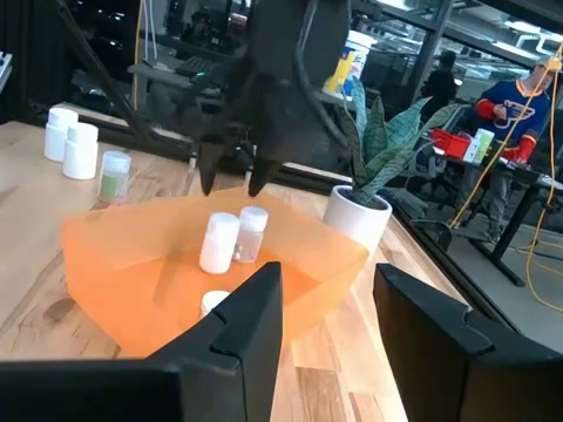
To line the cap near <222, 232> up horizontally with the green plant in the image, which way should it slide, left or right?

right

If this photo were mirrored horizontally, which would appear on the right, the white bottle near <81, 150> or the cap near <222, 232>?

the white bottle

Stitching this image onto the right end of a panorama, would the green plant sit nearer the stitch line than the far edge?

no

